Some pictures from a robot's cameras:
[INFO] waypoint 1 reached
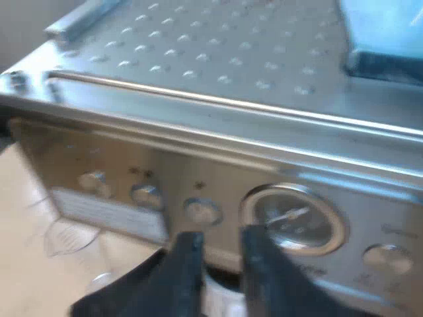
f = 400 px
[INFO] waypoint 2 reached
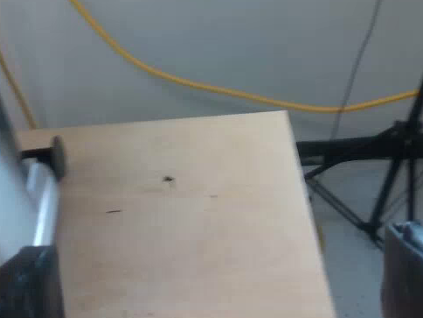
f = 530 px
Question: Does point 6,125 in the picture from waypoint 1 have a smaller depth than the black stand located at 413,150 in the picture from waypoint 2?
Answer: yes

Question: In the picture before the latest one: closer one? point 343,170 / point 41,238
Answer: point 343,170

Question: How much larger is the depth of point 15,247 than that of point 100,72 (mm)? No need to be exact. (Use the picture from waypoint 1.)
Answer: 322

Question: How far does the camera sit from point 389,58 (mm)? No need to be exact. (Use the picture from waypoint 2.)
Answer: 1287

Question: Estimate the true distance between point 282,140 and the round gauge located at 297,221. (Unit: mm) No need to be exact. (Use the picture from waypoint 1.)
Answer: 44

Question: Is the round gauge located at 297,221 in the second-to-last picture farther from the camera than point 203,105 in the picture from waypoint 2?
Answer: no

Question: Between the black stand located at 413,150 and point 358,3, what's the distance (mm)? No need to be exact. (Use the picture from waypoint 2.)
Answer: 342

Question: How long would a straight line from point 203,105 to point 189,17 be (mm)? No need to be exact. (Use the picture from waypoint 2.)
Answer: 248

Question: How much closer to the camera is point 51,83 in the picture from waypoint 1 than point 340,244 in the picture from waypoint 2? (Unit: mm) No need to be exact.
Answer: 1266

